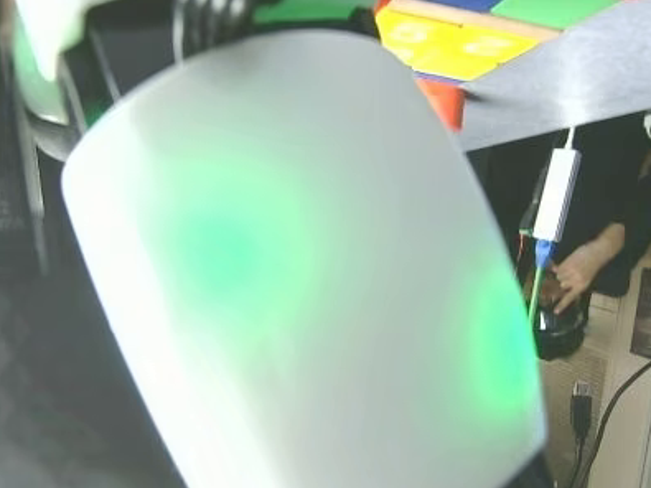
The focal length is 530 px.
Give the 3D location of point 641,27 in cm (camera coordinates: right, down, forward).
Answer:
(15.4, -10.5, 25.2)

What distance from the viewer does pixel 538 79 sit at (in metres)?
0.363

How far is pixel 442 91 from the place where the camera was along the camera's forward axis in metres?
0.393

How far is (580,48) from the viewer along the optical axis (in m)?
0.292

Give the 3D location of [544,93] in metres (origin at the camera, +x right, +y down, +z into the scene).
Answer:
(0.162, -0.111, 0.389)

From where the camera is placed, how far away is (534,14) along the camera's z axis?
0.170 m

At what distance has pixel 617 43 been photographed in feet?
0.910

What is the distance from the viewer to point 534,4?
0.533ft

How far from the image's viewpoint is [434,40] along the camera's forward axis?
206mm

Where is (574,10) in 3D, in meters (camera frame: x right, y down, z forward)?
(0.078, -0.073, 0.162)

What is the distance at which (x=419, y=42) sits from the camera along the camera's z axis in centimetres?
21.0

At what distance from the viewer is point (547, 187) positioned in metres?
0.514
